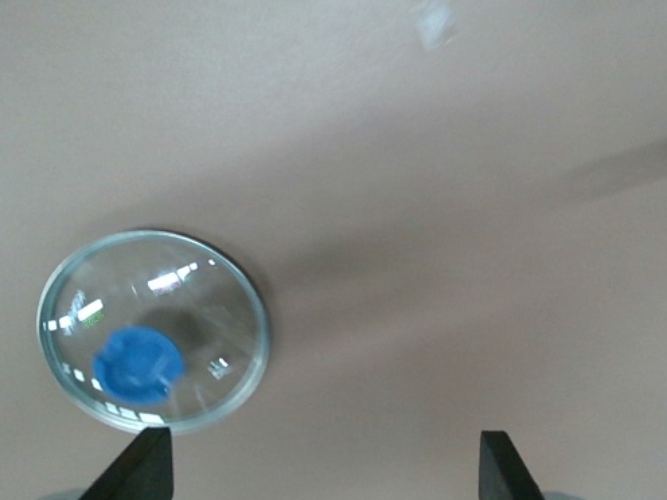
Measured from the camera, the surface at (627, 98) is 38.1 cm away.
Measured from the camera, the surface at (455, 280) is 42.1 cm away.
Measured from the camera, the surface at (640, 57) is 37.2 cm away.
